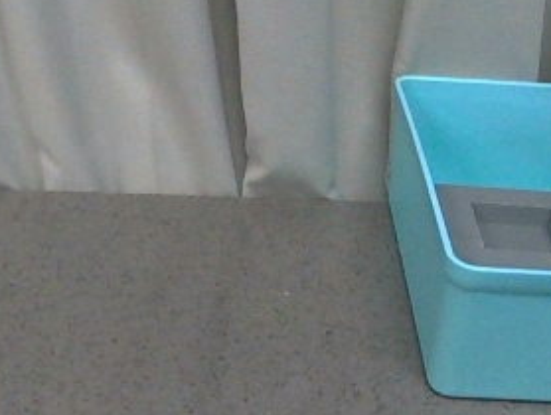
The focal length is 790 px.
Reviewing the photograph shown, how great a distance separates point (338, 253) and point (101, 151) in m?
0.21

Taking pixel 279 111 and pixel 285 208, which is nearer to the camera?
pixel 279 111

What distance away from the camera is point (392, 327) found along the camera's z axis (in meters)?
0.52

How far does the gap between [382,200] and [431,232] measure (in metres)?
0.21

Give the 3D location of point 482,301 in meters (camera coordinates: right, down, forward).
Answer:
(0.108, 0.049, 0.416)

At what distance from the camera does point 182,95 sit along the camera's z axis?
599 millimetres

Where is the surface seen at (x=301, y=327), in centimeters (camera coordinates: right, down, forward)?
(1.6, 7.8, 51.5)

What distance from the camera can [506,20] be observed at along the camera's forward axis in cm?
58.3

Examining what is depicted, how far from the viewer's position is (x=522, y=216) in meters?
0.49

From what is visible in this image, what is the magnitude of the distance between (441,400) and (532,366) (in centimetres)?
5.6

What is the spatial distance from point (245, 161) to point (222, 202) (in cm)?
4.0

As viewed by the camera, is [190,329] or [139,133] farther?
[139,133]

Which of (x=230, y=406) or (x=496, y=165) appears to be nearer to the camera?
(x=230, y=406)

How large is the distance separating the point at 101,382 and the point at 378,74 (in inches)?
12.35

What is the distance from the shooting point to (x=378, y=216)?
638mm

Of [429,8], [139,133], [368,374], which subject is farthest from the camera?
[139,133]

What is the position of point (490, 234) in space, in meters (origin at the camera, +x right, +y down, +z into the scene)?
(0.130, 0.017, 0.485)

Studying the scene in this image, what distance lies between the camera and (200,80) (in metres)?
0.59

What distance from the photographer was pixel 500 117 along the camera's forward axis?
2.043 ft

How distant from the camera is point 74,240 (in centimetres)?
58.4

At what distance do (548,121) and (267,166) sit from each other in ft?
0.72

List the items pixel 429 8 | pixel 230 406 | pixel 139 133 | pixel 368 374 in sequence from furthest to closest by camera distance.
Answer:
pixel 139 133 → pixel 429 8 → pixel 368 374 → pixel 230 406

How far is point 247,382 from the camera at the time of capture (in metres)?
0.47
